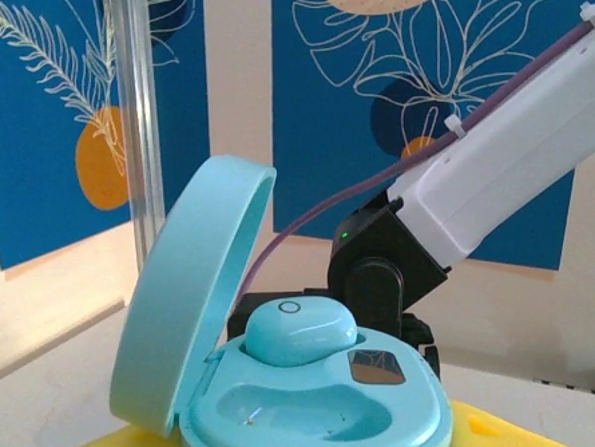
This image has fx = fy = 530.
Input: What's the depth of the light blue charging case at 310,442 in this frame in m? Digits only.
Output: 0.069
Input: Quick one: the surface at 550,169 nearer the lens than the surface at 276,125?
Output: yes
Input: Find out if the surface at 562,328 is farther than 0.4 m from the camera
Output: yes
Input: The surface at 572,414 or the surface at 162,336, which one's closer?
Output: surface at 162,336
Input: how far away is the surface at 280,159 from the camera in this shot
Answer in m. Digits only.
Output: 0.806
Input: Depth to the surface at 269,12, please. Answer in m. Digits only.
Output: 0.753
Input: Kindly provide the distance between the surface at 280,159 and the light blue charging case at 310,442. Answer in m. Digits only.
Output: 0.748
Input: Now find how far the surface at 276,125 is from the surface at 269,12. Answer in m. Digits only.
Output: 0.157
